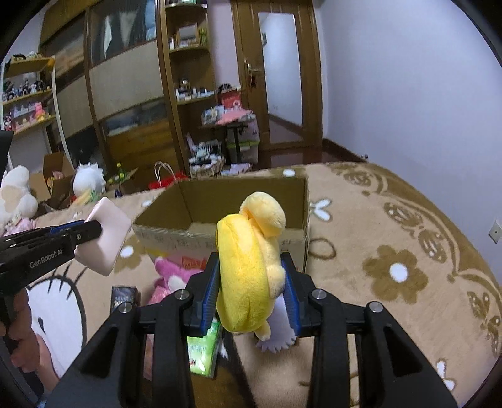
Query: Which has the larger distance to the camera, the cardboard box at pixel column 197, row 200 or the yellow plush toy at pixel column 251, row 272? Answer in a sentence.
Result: Comparing how far the cardboard box at pixel column 197, row 200 and the yellow plush toy at pixel column 251, row 272 are from the camera, the farther is the cardboard box.
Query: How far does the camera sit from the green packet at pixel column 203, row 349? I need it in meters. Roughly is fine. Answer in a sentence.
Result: The distance between the lens and the green packet at pixel column 203, row 349 is 0.18 m.
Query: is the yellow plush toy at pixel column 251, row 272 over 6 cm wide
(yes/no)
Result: No
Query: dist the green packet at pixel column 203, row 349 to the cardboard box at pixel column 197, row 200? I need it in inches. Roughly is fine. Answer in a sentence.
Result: The green packet at pixel column 203, row 349 and the cardboard box at pixel column 197, row 200 sit about 11 in from each other.
